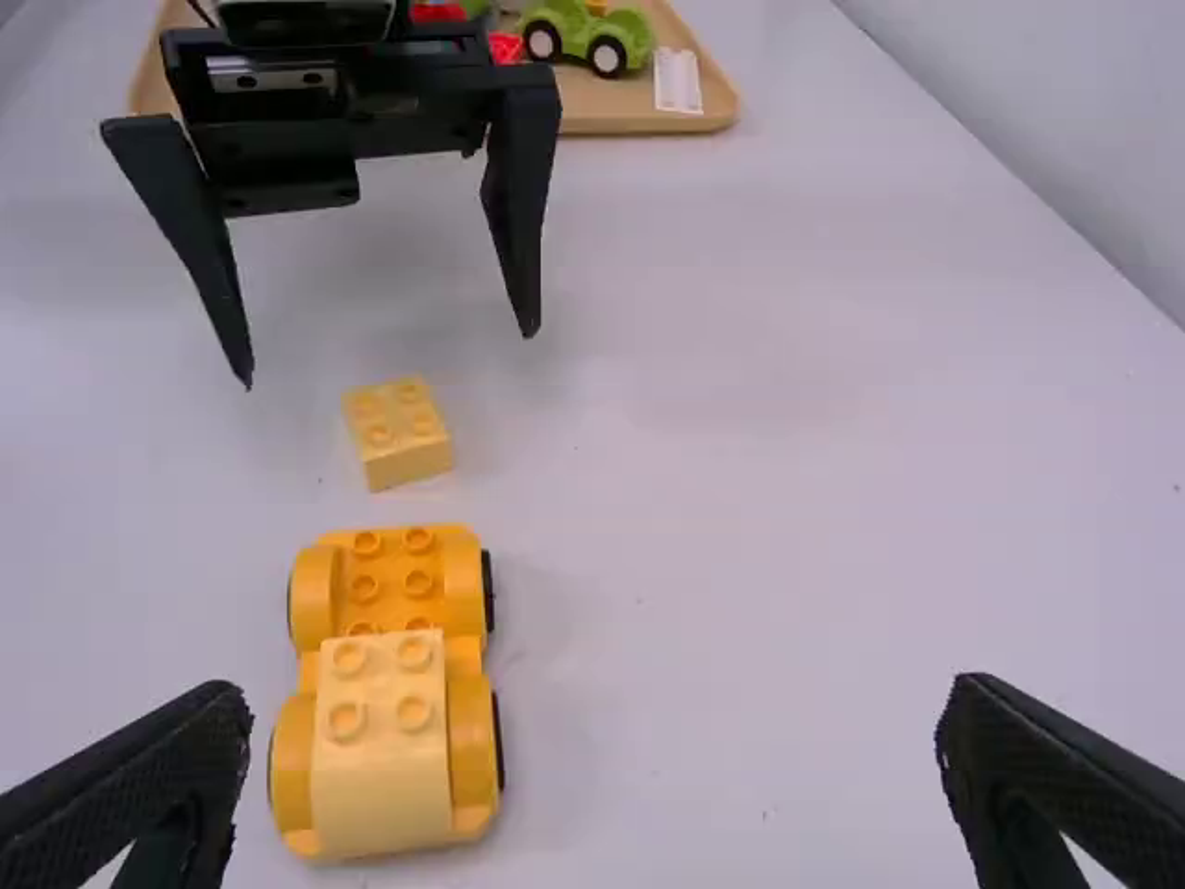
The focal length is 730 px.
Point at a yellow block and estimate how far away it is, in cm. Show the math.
Location: (393, 417)
Opposite edges: (383, 383), (414, 478)
Apparent size = √((414 − 383)² + (478 − 383)²) = 100 px
Actual size ≈ 3.9 cm
Distance from the camera = focal length × actual size ÷ apparent size = 730 × 3.9 ÷ 100 = 28.5 cm
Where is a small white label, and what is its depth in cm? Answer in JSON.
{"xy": [676, 65], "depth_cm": 51.7}
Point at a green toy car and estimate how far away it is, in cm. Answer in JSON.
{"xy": [611, 37], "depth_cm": 49.6}
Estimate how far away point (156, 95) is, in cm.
44.1
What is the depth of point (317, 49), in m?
0.224
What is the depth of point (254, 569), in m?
0.246
